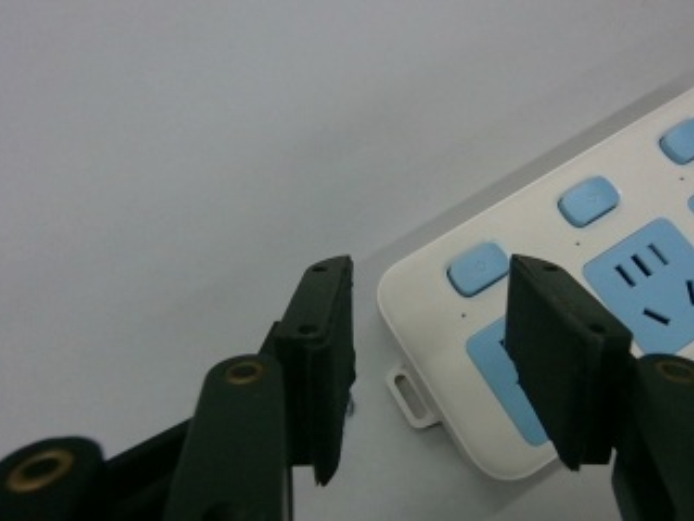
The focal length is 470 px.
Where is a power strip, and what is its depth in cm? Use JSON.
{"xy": [690, 218], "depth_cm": 14.6}
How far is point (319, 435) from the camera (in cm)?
7.5
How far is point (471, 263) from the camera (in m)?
0.145
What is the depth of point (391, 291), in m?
0.144
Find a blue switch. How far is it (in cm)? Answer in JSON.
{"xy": [478, 270], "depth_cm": 14.5}
